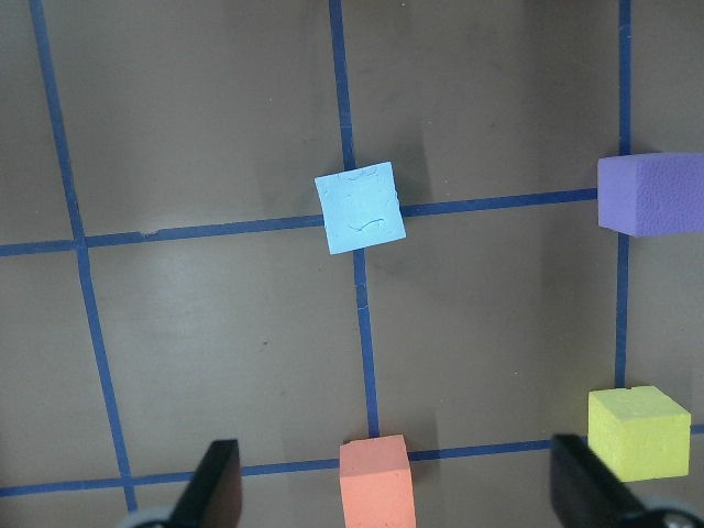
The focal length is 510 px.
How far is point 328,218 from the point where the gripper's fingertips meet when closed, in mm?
251

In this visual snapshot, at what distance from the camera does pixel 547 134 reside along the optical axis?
438 mm

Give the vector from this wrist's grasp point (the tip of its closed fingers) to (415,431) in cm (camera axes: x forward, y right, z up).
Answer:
(33.3, 4.7, -10.4)

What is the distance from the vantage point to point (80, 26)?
1.365ft

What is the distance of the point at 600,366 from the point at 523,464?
0.399ft

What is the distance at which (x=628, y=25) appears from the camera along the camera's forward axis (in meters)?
0.421

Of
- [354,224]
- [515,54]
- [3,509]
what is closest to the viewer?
[354,224]

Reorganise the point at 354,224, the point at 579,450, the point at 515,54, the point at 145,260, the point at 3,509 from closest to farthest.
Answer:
the point at 579,450 → the point at 354,224 → the point at 515,54 → the point at 145,260 → the point at 3,509

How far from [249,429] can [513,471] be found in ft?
0.858

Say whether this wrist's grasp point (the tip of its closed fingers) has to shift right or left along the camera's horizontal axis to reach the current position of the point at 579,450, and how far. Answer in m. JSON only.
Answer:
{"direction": "right", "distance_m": 0.046}

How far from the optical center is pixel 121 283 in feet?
1.511

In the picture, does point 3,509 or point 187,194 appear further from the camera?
point 3,509

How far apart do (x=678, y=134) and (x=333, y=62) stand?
0.990 ft

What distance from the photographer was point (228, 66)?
1.390 feet

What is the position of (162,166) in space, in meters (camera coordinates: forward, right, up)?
(0.440, -0.165, 0.084)

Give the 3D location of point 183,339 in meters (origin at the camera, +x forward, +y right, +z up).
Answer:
(0.472, -0.158, -0.069)

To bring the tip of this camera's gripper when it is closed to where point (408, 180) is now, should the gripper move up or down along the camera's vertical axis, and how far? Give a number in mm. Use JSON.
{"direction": "up", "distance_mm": 130}

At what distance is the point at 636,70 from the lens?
42.8cm

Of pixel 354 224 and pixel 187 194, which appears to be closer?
pixel 354 224

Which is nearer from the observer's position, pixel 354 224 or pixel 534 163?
pixel 354 224

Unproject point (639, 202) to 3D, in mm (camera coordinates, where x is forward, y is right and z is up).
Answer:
(389, 217, 47)

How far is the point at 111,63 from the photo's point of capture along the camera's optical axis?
1.385 feet

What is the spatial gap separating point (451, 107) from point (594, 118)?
12.3 centimetres

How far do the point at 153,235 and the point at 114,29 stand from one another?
0.172 metres

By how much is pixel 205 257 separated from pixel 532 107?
1.025 ft

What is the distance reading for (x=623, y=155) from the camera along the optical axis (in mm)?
442

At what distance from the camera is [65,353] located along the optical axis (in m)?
0.473
